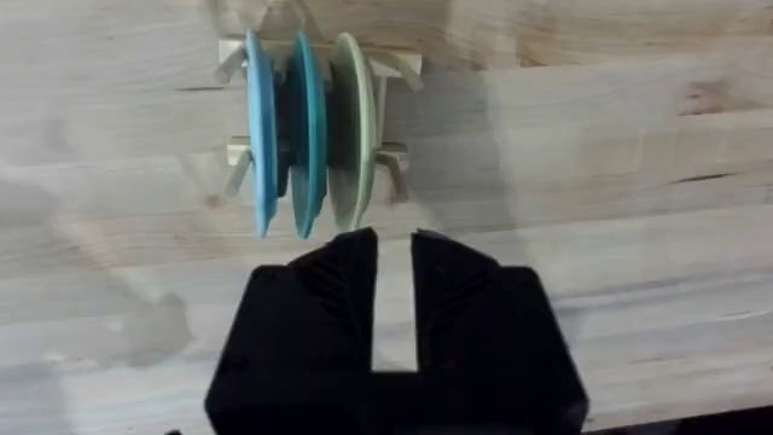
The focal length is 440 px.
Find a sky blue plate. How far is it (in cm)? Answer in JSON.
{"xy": [261, 112], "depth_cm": 19.2}
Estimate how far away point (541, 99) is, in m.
0.33
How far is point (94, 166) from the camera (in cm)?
30.8
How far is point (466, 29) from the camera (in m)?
0.29
